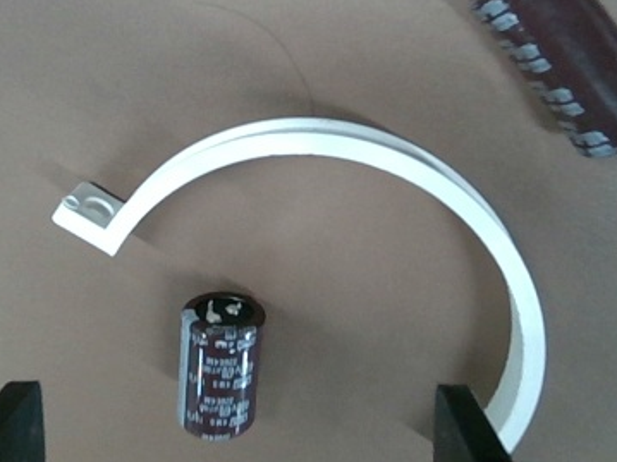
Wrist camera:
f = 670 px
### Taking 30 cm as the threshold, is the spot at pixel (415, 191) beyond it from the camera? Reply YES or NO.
NO

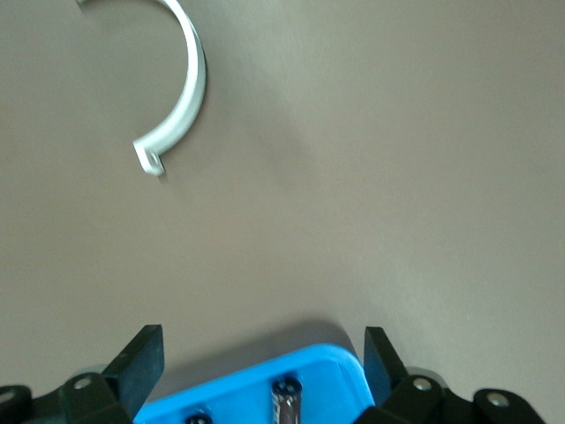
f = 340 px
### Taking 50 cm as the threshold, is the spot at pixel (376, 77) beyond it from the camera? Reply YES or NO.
NO

